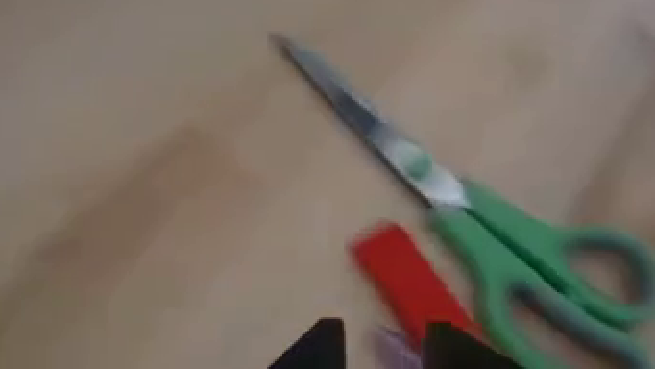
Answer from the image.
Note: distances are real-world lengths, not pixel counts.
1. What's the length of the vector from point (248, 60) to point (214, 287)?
10 cm
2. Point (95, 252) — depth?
20 cm
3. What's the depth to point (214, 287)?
21 cm
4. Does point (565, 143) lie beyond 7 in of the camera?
yes
